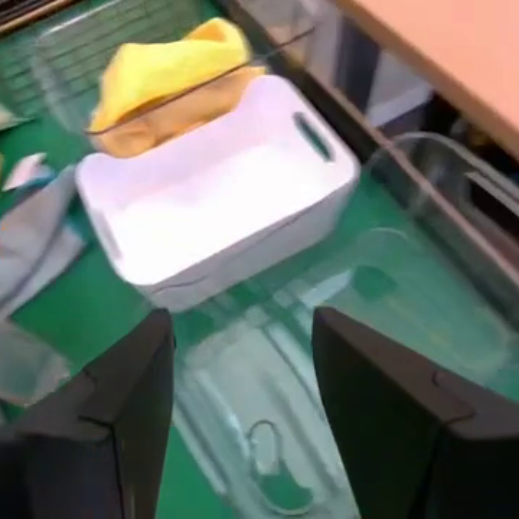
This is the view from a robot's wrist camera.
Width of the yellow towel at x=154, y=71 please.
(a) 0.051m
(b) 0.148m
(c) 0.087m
c
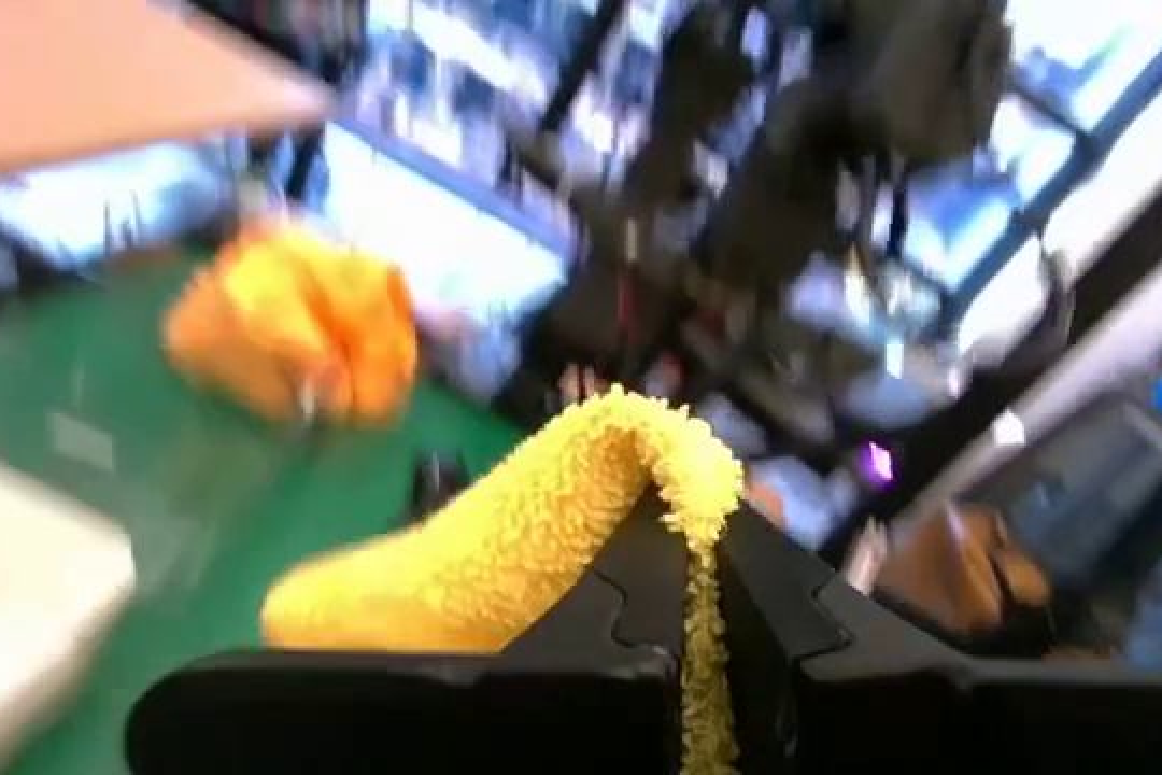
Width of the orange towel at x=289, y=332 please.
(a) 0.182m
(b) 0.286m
a
